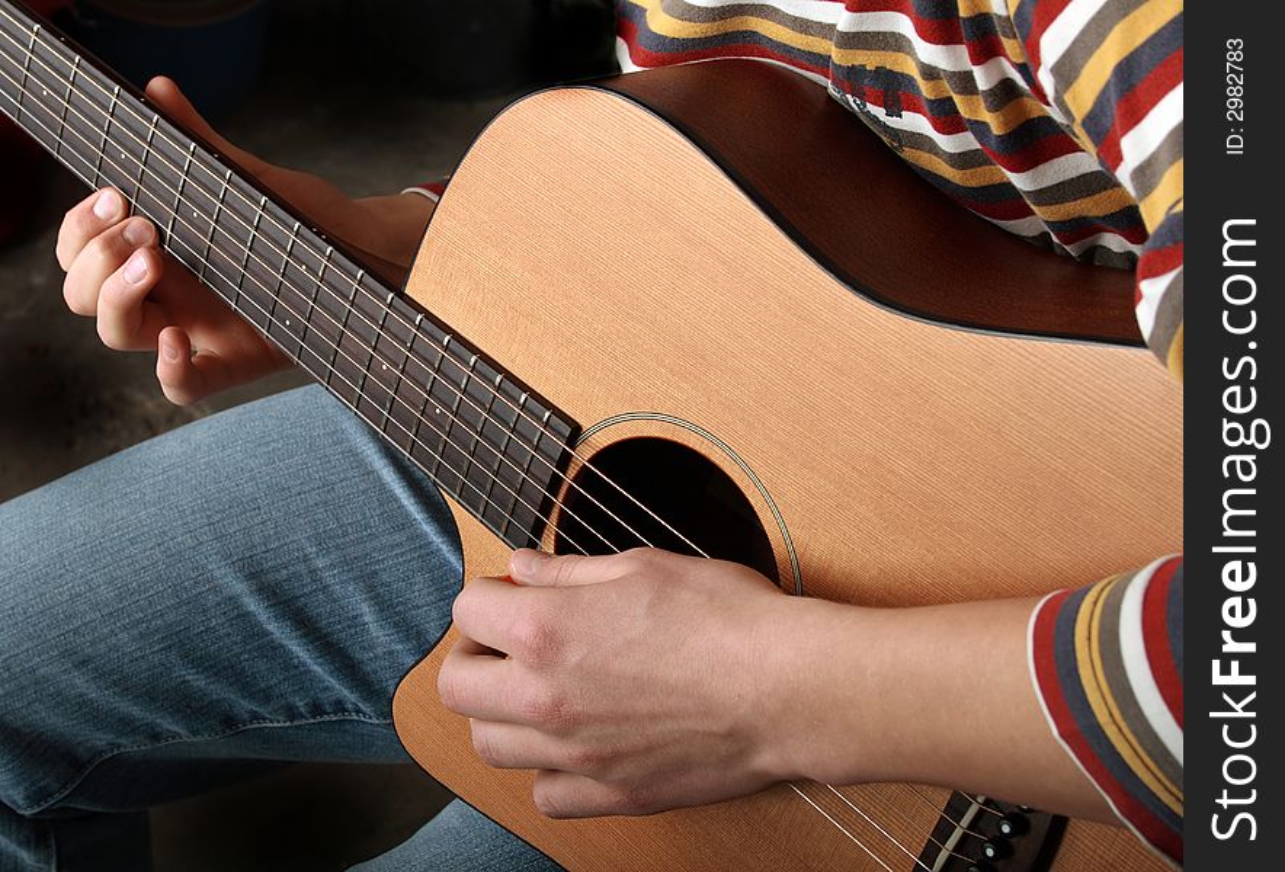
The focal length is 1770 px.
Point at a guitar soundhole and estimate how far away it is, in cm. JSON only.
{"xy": [662, 507], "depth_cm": 81.6}
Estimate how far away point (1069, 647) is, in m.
0.626
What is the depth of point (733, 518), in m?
0.846
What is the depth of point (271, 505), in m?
0.893
